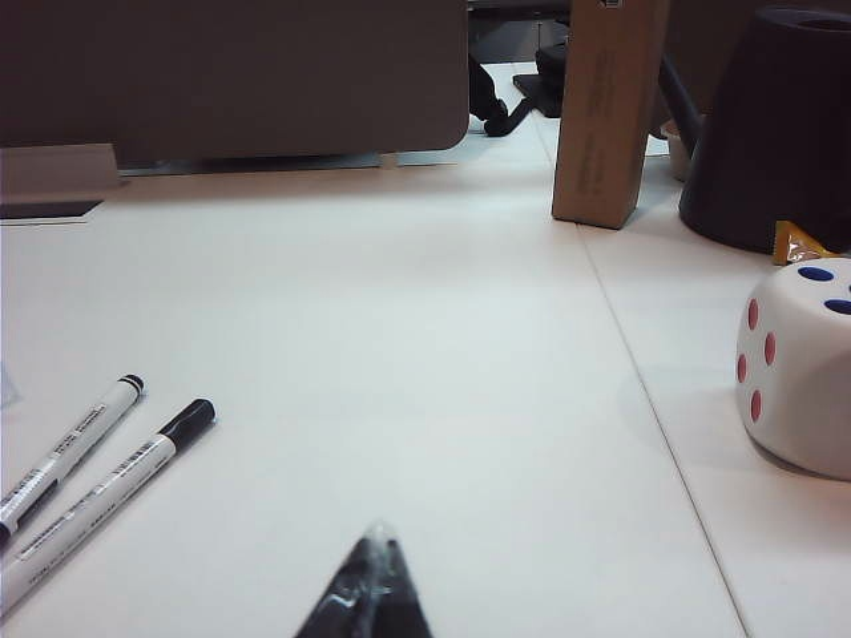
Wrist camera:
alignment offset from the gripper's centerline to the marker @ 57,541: Left by 160 millimeters and down by 144 millimeters.
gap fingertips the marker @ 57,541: 242 millimeters.
